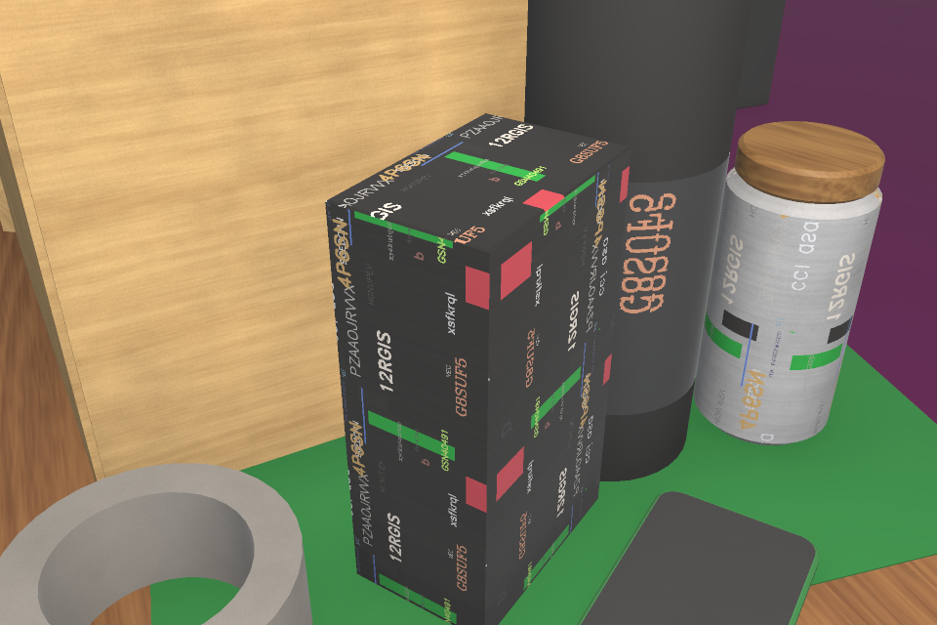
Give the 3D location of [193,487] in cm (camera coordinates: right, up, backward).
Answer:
(-11.0, -7.0, -38.8)

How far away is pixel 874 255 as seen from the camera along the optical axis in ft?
7.600

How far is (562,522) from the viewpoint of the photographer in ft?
1.374

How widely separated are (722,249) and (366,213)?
206mm

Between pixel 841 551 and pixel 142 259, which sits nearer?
pixel 142 259

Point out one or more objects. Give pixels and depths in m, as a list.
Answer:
- box (476,356): 0.313 m

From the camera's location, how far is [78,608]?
38.1 cm

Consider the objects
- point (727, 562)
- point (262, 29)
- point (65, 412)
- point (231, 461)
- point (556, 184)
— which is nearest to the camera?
point (556, 184)

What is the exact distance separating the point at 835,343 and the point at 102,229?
1.073 feet

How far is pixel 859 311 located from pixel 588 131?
1.905 m

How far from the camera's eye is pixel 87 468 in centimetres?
47.1

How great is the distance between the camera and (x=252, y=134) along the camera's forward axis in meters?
0.392

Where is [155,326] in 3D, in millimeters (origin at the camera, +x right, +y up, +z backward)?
(-133, -6, -411)

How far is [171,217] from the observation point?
392 mm

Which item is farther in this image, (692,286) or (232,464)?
(232,464)

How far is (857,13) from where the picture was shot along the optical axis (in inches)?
164.04

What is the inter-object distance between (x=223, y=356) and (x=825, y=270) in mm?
270

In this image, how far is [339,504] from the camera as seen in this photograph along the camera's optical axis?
0.449 metres
